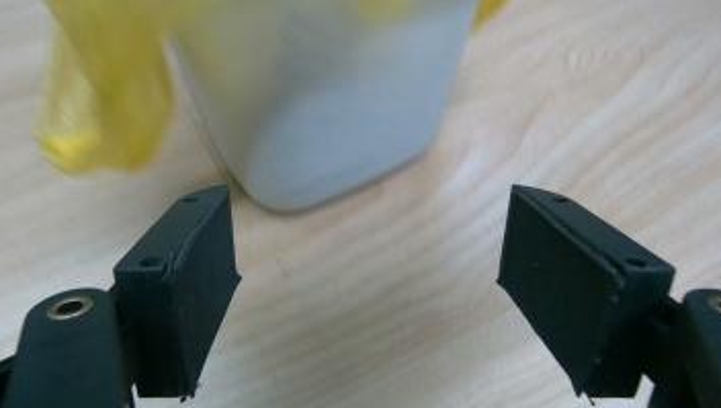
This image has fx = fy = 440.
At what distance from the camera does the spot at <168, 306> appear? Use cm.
6.8 cm
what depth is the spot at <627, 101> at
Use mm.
262 mm
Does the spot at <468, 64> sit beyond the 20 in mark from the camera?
no
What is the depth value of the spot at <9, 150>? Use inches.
8.6 in
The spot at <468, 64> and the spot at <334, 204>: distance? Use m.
0.132 m
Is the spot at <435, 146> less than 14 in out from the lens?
yes
